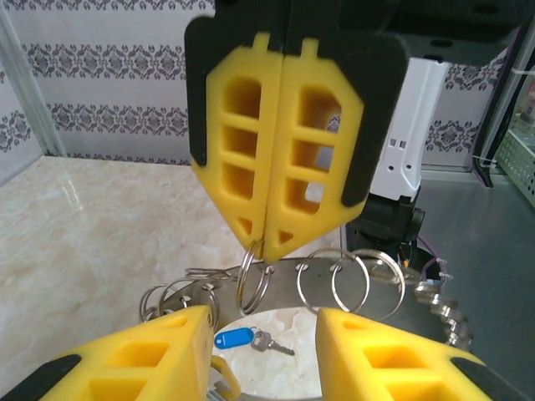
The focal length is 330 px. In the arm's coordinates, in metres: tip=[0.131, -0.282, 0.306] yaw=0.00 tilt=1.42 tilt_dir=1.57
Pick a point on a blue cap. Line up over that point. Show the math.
Blue cap: at (235, 338)
Spot straight below the gripper: below the image
Gap right in the image ≈ -0.040 m
Gap up in the image ≈ 0.178 m
Image right, in the arm's axes = (cos(yaw), sin(yaw)) = (cos(0.00), sin(0.00)) = (1.000, 0.000)
Image up, in the arm's axes = (-sin(yaw), cos(yaw)) = (0.000, 1.000)
Move = gap right × image right + gap up × image up = -0.040 × (1.000, 0.000) + 0.178 × (0.000, 1.000) = (-0.040, 0.178) m
New position = tip + move = (0.131, -0.282) + (-0.040, 0.178) = (0.091, -0.104) m
Length of the move = √((-0.040)² + 0.178²) = 0.182 m
Lined up before the move (within 0.02 m)? 0.182 ≥ 0.02, so no
